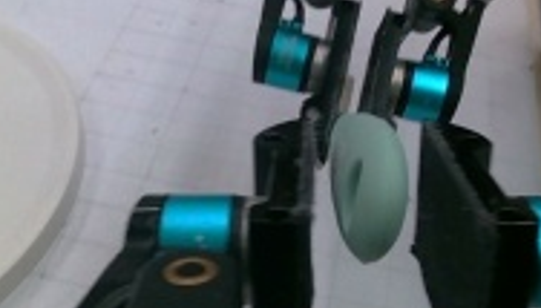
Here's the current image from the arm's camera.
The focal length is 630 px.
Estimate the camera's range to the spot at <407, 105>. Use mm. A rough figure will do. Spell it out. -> One hundred fifty-eight millimetres.
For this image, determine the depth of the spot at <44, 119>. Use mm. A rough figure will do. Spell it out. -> Three hundred two millimetres.
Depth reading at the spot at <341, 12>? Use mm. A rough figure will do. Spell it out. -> One hundred sixty millimetres.
